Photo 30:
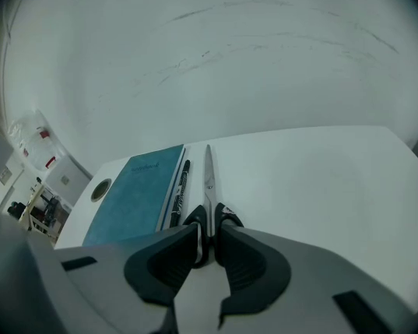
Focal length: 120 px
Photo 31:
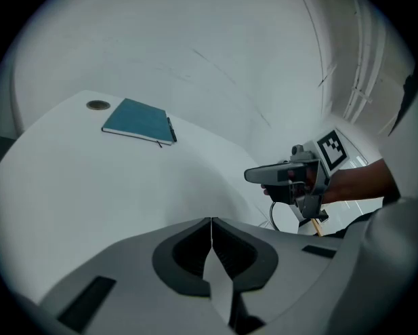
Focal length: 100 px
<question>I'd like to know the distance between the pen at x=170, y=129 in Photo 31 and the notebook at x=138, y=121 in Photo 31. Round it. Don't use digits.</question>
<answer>nine centimetres</answer>
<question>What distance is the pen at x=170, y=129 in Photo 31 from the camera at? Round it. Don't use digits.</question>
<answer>twenty-seven centimetres</answer>
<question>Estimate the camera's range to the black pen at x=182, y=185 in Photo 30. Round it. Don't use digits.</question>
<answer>sixteen centimetres</answer>
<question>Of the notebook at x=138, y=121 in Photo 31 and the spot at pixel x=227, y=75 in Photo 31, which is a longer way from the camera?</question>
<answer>the spot at pixel x=227, y=75 in Photo 31</answer>
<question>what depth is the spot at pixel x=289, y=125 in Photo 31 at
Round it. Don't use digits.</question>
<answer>one hundred eight centimetres</answer>
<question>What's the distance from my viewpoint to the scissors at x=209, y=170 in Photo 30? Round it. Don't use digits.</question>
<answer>eighteen centimetres</answer>
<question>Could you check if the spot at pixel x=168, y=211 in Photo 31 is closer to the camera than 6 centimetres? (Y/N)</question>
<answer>N</answer>
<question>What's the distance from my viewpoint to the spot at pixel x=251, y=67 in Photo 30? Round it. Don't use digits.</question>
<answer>twenty-seven centimetres</answer>
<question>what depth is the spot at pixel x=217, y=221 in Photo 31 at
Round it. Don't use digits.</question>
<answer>ten centimetres</answer>
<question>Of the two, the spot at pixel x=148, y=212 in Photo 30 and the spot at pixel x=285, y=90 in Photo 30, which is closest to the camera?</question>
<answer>the spot at pixel x=148, y=212 in Photo 30</answer>
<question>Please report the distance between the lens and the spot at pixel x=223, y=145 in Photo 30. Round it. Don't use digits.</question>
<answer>twenty-two centimetres</answer>
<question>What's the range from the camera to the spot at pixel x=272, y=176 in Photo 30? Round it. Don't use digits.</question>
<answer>fourteen centimetres</answer>
